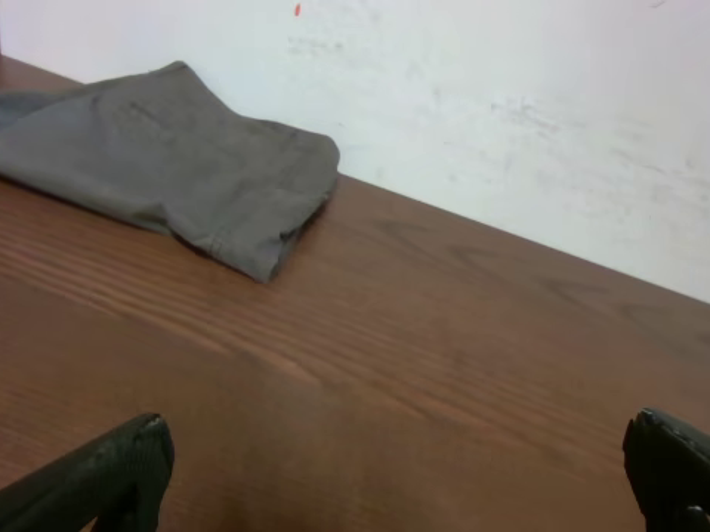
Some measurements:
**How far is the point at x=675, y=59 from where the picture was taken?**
18 inches

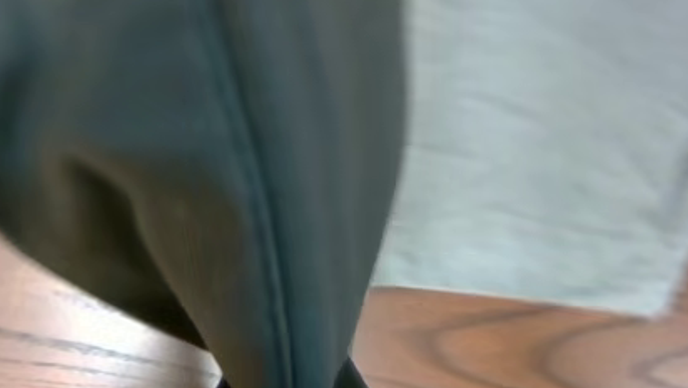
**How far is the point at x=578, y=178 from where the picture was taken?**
15 inches

